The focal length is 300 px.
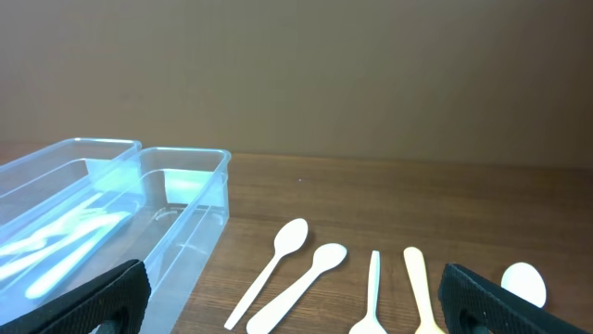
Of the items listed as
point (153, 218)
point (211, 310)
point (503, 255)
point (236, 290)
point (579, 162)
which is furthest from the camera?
point (579, 162)

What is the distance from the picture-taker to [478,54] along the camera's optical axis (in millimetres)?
513

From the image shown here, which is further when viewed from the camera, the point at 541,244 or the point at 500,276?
the point at 541,244

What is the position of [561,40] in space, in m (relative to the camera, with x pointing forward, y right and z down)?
(0.489, 0.440, -0.206)

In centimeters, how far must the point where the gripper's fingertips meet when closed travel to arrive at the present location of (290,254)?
28.5

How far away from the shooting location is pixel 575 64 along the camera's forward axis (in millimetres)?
503

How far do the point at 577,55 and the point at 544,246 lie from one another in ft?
1.127

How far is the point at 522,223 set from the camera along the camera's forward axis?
42.7 centimetres

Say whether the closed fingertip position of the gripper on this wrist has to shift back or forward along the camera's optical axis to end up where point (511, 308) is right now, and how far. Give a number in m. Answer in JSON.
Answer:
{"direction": "back", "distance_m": 0.029}

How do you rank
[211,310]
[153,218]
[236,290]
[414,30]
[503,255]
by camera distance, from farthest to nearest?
[414,30] > [153,218] > [503,255] > [236,290] > [211,310]

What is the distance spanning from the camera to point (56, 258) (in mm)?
358

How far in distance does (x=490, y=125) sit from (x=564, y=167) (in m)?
0.179

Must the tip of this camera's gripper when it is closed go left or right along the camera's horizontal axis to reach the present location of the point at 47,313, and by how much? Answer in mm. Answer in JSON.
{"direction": "left", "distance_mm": 50}

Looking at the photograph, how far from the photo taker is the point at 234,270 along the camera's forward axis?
0.346 m

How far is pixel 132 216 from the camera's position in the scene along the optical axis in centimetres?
43.8

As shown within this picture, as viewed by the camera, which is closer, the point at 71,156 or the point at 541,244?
the point at 541,244

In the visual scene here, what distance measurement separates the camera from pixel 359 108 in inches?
22.96

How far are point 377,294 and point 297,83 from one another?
400 mm

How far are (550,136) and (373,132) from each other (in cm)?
32.8

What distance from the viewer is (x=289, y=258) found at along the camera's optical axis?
0.365 m

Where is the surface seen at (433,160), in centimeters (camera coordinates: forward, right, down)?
(61.4, 28.6, -1.0)

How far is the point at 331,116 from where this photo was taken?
0.598 meters

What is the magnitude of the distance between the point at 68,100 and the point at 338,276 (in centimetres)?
68.6

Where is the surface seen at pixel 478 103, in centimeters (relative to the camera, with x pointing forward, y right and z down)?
(55.1, 34.1, -11.5)

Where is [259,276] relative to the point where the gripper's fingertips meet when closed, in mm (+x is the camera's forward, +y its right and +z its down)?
(241, -38, 89)

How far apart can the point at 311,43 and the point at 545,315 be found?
539mm

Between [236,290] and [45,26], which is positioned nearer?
[236,290]
